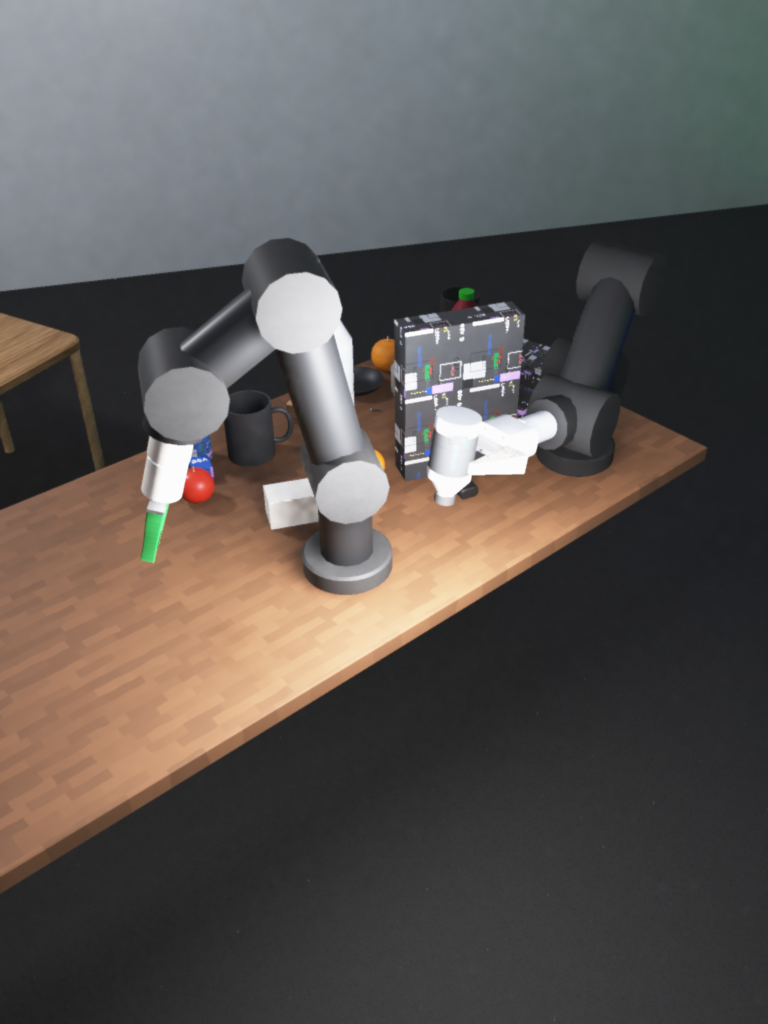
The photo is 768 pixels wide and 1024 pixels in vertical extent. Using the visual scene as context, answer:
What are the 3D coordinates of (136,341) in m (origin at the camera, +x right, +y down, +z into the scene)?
(-0.890, -0.613, 3.513)

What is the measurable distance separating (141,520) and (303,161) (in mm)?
2677

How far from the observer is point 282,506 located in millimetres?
1573

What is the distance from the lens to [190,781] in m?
1.956

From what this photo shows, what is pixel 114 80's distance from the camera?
354.9 cm

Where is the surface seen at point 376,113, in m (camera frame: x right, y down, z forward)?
(-0.030, -1.574, 3.859)

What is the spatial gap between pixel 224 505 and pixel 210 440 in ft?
0.513

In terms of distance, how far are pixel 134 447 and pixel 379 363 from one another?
48.00 inches

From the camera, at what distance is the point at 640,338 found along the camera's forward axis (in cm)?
348.2

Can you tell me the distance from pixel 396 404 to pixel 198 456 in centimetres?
36.8

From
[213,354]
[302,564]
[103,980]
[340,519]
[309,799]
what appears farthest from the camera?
[309,799]

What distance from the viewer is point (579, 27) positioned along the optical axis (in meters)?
3.870

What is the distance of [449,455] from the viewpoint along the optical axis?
4.333 feet

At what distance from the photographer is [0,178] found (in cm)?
364.0

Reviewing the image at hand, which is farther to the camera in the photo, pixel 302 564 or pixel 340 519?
pixel 302 564

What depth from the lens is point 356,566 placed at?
1.463m

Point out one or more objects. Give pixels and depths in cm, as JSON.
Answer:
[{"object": "box", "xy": [290, 504], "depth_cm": 157.5}, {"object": "bottle", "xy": [452, 451], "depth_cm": 131.7}]
